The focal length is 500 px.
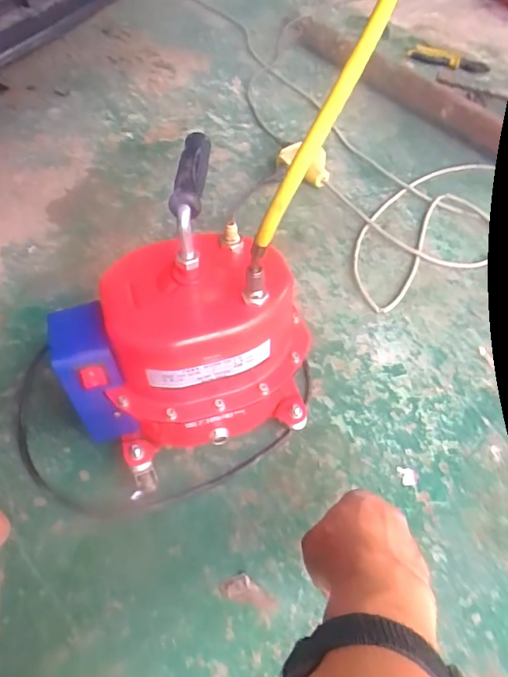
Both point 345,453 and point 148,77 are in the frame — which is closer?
point 345,453

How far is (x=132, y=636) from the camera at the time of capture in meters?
0.436

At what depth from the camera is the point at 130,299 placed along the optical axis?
40.7cm

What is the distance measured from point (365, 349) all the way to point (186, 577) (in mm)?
339

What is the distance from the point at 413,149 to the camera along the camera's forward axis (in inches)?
35.82

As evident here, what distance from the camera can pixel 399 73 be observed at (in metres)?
1.010

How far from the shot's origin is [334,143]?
0.991m

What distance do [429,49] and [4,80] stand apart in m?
0.962

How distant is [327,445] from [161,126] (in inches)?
28.15

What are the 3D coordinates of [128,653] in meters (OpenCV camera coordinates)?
(-0.108, 0.272, 0.428)

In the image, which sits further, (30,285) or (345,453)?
(30,285)

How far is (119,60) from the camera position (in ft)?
3.831

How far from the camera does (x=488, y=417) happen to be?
0.574 meters

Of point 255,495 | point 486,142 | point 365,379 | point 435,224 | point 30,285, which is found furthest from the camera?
point 486,142

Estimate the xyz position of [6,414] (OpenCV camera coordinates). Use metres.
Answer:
(-0.284, 0.087, 0.569)

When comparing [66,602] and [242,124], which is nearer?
[66,602]

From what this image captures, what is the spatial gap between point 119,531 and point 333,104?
1.373 feet

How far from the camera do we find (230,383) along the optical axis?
0.439 metres

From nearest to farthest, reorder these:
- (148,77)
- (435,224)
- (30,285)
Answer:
(30,285)
(435,224)
(148,77)

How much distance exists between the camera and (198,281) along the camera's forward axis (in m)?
0.410

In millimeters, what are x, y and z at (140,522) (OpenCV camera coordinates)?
(-112, 182, 489)

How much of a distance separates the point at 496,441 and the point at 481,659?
21.9 cm

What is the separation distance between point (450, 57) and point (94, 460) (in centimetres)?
122.5
